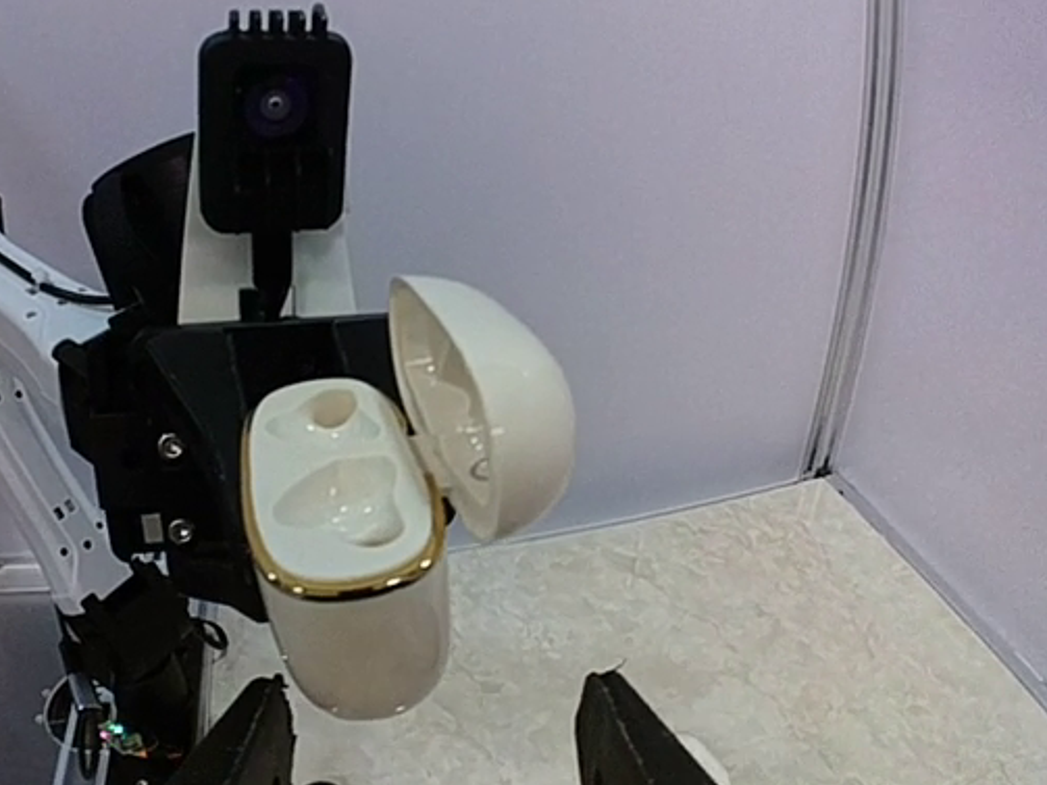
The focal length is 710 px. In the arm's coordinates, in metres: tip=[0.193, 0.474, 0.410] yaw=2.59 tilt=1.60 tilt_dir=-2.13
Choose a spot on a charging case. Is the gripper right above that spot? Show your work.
Charging case: at (346, 488)
Spot straight below the gripper: (433, 710)
Offset right in the picture ≈ -0.008 m
Offset up in the picture ≈ 0.005 m
Picture right, in the arm's axes = (cos(yaw), sin(yaw)) = (cos(2.59), sin(2.59)) = (-0.852, 0.524)
Picture up, in the arm's axes = (-sin(yaw), cos(yaw)) = (-0.524, -0.852)
Move = offset right × picture right + offset up × picture up = -0.008 × (-0.852, 0.524) + 0.005 × (-0.524, -0.852) = (0.004, -0.008) m
Goal = tip + move = (0.193, 0.474) + (0.004, -0.008) = (0.197, 0.466) m
Distance to move = √(0.004² + (-0.008)²) = 0.009 m
Lined up (within 0.02 m)? 0.009 < 0.02, so yes
